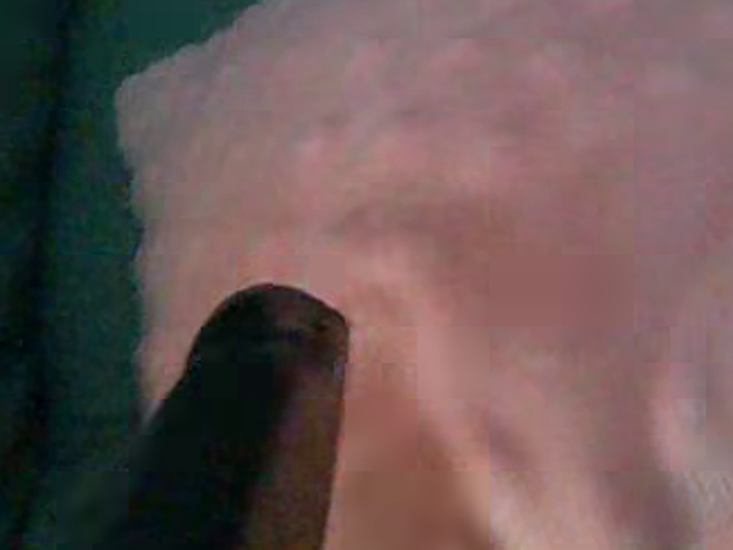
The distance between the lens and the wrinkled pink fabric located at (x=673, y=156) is 13.5 cm.
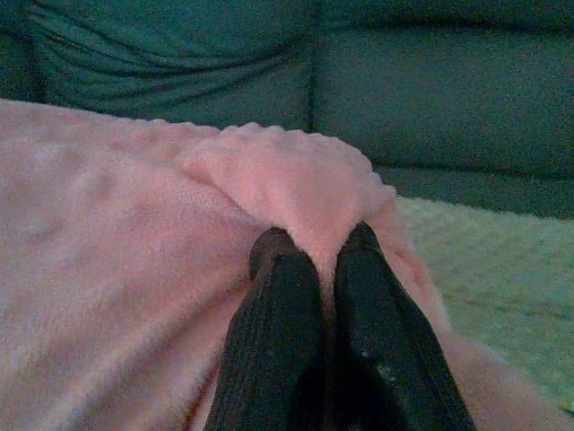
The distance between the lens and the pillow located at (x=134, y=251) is 9.7 cm.
